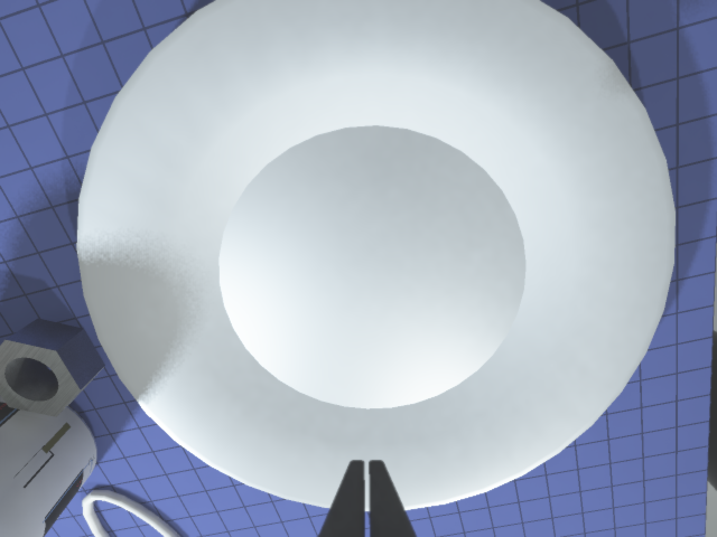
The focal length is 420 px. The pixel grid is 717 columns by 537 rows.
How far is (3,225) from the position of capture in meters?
0.189

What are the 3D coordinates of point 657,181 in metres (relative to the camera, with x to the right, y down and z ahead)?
(0.110, -0.032, 0.156)

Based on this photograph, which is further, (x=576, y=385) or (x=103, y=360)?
(x=103, y=360)

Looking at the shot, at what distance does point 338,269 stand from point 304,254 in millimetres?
17

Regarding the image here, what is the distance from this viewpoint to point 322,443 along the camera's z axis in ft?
0.715

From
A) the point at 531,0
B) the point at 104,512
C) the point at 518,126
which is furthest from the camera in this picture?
the point at 104,512

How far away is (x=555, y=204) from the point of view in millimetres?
172

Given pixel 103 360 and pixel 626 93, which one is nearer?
pixel 626 93

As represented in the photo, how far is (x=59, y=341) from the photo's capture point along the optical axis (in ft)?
0.640

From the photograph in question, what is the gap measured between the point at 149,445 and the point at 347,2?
0.782 ft

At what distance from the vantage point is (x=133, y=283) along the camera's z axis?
181 millimetres

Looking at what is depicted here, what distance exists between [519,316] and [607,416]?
0.083 metres

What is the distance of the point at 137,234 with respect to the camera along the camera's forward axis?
174 millimetres

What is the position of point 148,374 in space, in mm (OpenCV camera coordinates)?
(-97, 49, 195)

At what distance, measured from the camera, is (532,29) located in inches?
5.50

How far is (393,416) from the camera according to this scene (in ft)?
0.714

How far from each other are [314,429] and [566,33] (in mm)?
200

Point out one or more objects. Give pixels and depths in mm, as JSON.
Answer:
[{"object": "nut", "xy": [36, 378], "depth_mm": 209}, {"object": "plate", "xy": [375, 241], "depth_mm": 185}]
